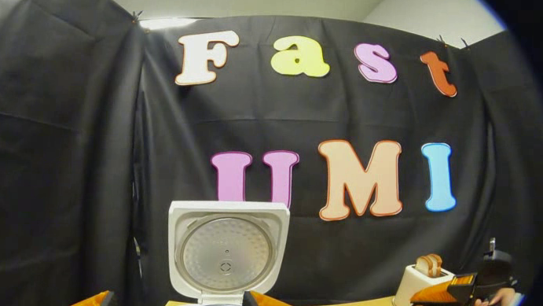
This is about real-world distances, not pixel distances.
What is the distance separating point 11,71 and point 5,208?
34.5 cm

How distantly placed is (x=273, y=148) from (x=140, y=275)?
743 millimetres

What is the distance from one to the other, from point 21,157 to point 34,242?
230 mm

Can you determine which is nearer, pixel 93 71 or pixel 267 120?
pixel 93 71

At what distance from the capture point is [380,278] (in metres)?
0.767

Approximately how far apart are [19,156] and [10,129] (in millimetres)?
74

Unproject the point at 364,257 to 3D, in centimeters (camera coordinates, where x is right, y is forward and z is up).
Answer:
(35.9, 78.3, -38.5)

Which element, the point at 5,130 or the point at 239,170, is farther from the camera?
the point at 239,170

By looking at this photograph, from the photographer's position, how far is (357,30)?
977 millimetres

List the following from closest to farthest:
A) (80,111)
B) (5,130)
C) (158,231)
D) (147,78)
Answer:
(5,130)
(80,111)
(158,231)
(147,78)

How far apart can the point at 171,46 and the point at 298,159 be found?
0.784m

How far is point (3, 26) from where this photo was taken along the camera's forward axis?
0.238 meters

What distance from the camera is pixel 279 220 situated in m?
0.450

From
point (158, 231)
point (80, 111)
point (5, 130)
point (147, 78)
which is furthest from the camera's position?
point (147, 78)

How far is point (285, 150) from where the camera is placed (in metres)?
0.871

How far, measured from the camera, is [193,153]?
89.4 cm

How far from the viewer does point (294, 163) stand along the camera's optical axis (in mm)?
855

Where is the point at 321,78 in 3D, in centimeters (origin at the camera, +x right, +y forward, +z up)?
(21.2, 93.0, 32.2)

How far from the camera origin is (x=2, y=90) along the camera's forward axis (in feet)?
0.890

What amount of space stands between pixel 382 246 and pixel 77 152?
1046 mm

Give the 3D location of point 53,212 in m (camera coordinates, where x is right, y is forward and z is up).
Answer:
(-0.513, 0.418, -0.157)

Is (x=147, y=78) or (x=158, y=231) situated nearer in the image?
(x=158, y=231)

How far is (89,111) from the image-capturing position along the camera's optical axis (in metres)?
0.602
